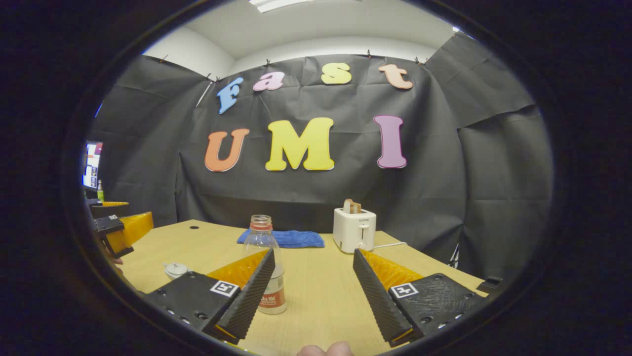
Where along the depth axis is the spot at pixel (x=322, y=121), counting from the camera? Answer: About 77.5 centimeters from the camera.
Where along the depth axis is the spot at pixel (x=296, y=201), counting from the camera? Answer: About 79.8 centimeters from the camera.
Where along the depth axis is the spot at pixel (x=293, y=263), counting from the camera? Answer: About 46.4 centimeters from the camera.
Where along the depth axis is the spot at pixel (x=206, y=223), counting from the camera? Answer: About 80.8 centimeters from the camera.
Where along the depth axis is the spot at pixel (x=381, y=127), counting from the camera? Answer: About 72.3 centimeters from the camera.
Where along the depth axis is the spot at pixel (x=251, y=181), counting from the camera? Answer: About 81.7 centimeters from the camera.
